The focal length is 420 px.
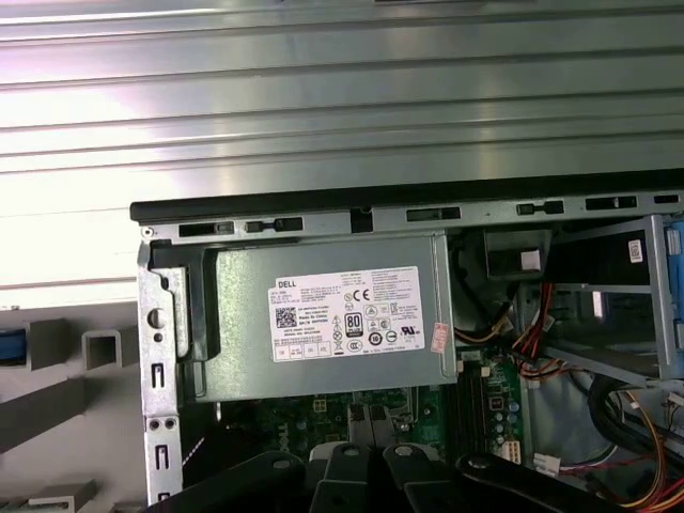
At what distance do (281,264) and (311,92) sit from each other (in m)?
0.23

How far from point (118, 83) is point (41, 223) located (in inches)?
5.60

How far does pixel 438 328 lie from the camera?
217 mm

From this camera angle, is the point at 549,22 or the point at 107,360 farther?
the point at 549,22

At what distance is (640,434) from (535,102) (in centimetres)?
29.1

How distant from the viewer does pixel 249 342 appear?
214 millimetres

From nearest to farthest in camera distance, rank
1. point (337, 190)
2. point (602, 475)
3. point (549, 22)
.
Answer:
1. point (337, 190)
2. point (602, 475)
3. point (549, 22)

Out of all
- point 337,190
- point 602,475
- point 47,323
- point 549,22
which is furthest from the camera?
point 549,22

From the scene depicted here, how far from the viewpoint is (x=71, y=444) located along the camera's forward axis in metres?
0.36

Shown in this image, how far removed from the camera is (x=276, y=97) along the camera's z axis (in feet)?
1.25

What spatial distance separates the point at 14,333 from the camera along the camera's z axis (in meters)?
0.32

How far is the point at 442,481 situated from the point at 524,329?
280 millimetres

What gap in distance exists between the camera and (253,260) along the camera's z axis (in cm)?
21.5

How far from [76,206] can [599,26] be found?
50.7 cm

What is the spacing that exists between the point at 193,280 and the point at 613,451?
36.5 cm

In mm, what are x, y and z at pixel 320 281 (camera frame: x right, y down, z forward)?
(-11, 10, 216)

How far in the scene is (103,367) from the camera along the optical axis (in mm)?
360

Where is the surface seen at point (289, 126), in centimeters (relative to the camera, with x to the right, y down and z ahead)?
(-4.8, -12.2, 37.9)

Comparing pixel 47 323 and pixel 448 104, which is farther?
pixel 448 104

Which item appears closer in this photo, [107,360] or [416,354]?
[416,354]

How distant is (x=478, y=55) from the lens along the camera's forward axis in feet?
1.27

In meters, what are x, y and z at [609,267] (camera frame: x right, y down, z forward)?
(0.165, 0.003, 0.258)

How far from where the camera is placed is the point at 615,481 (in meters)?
0.37
